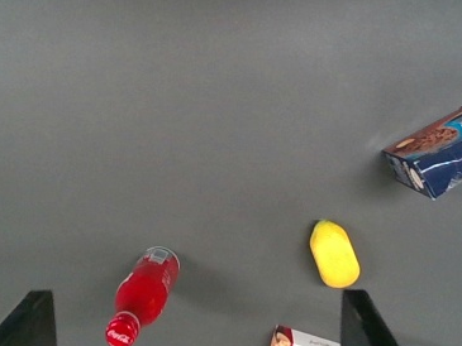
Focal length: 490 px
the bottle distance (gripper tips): 37 cm
